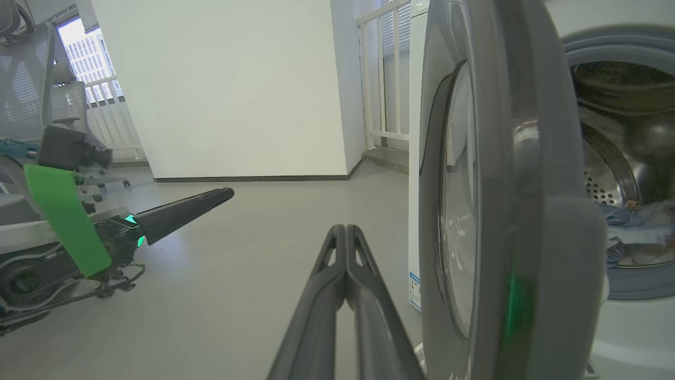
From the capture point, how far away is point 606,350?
1.047 ft

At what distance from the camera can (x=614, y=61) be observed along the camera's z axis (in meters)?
0.252

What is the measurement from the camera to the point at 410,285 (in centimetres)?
69.2

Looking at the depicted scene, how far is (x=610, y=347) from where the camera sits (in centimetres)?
31.5

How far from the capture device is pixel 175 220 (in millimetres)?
262

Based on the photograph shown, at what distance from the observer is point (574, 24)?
0.894ft
